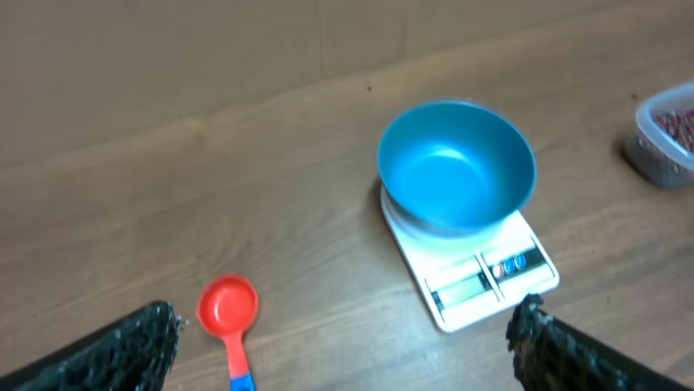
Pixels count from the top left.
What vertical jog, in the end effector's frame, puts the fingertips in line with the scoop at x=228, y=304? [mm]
215 millimeters down

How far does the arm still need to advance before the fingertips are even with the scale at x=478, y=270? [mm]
~250 millimeters

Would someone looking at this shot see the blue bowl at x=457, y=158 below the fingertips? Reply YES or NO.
NO

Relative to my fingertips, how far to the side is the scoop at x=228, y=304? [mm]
136 millimeters to the left

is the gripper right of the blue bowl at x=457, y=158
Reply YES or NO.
NO

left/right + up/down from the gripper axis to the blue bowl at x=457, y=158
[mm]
139 millimeters to the right, then 83 millimeters down

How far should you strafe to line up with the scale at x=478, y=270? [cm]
14.8 centimeters to the right

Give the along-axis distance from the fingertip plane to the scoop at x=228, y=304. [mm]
~234 millimeters

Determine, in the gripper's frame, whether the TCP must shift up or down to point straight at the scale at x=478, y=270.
down

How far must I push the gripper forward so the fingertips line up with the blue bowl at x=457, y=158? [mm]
~357 millimeters

